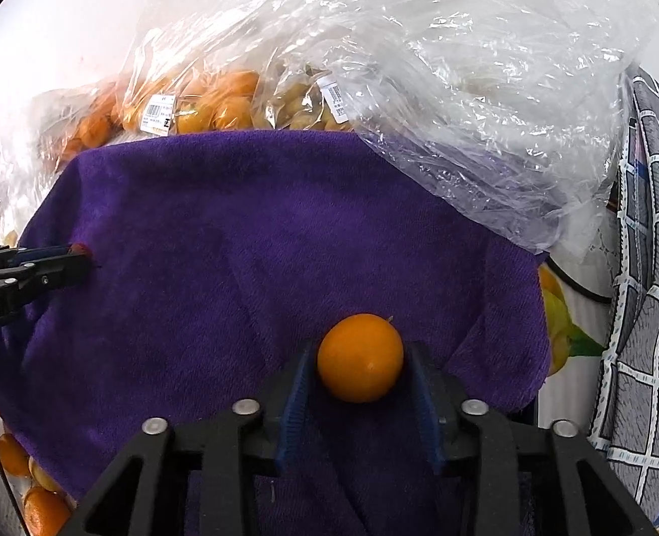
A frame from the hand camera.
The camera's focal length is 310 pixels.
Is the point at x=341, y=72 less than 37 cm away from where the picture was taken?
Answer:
yes
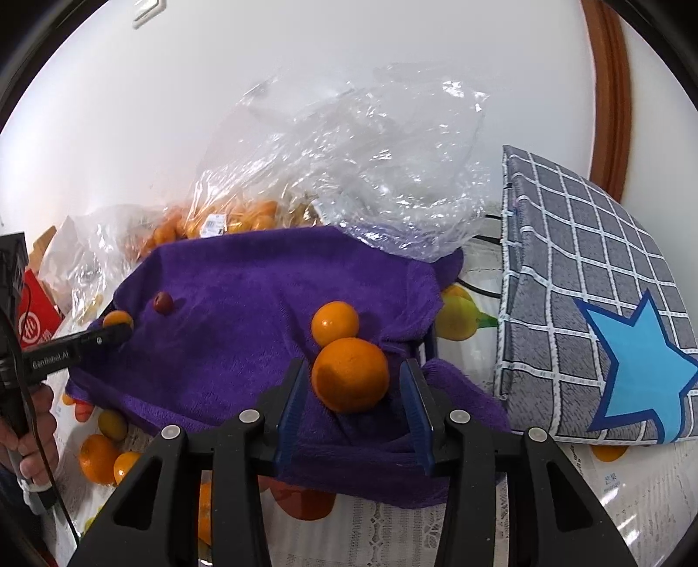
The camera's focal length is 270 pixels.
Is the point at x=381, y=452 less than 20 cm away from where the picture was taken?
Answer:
yes
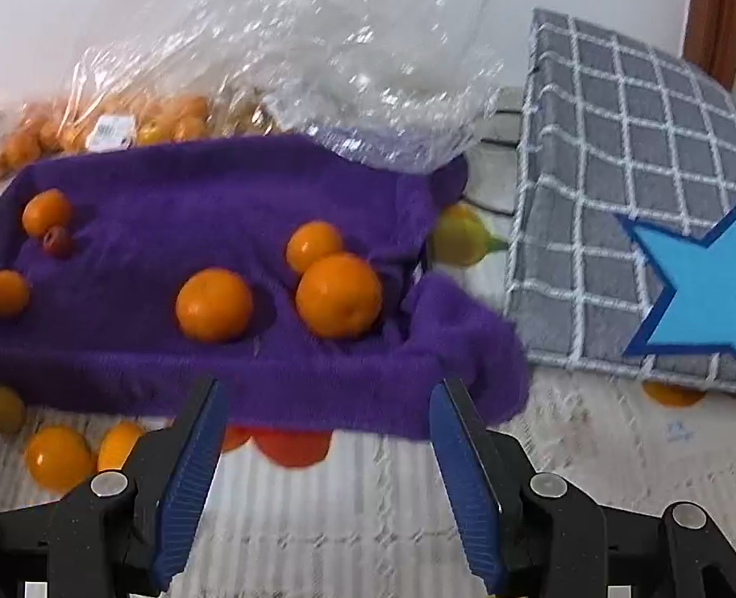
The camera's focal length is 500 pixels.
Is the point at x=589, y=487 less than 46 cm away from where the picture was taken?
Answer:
yes
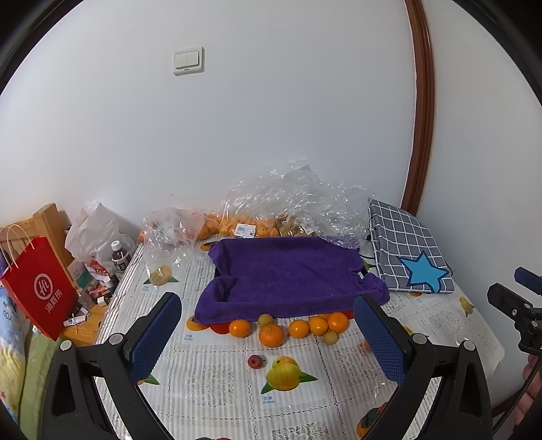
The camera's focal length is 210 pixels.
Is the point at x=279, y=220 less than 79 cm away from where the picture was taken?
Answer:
yes
